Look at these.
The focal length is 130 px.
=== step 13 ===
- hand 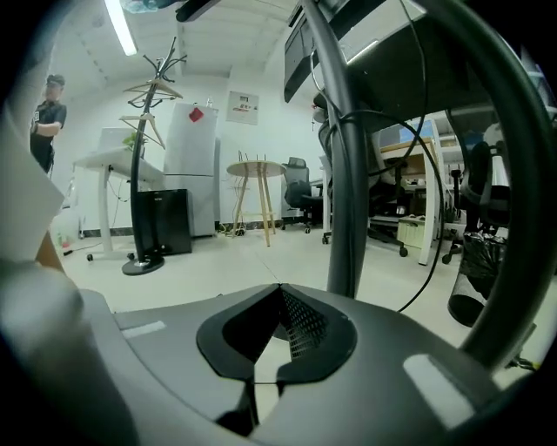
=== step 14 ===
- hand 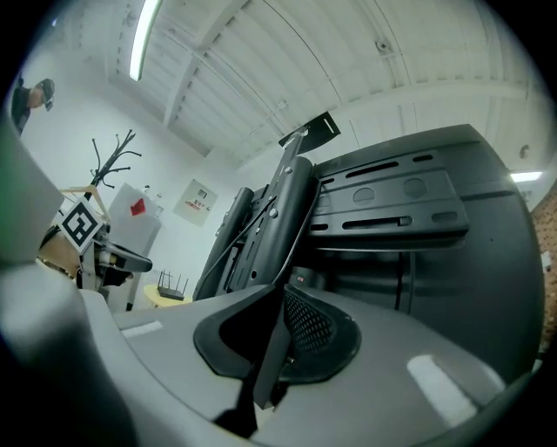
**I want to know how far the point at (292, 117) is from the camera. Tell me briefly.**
130 cm, roughly.

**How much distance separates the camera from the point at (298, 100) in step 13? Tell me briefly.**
The point at (298, 100) in step 13 sits about 203 cm away.

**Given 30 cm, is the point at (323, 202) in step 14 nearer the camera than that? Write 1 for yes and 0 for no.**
1

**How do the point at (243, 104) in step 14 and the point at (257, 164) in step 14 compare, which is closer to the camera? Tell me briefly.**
The point at (243, 104) in step 14 is closer to the camera.

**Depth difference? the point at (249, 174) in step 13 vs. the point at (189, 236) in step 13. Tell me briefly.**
Approximately 41 cm.

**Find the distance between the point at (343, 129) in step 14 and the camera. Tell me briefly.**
Approximately 125 cm.

